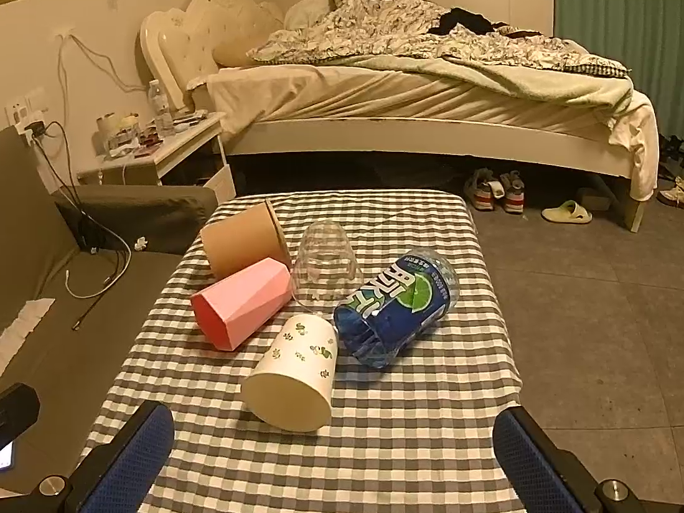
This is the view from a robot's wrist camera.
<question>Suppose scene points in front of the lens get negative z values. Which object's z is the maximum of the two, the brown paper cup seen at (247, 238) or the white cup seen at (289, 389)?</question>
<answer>the white cup</answer>
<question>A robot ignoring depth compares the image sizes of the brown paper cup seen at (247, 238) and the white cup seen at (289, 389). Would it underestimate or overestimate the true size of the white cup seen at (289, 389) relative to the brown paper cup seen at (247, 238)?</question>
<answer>overestimate</answer>
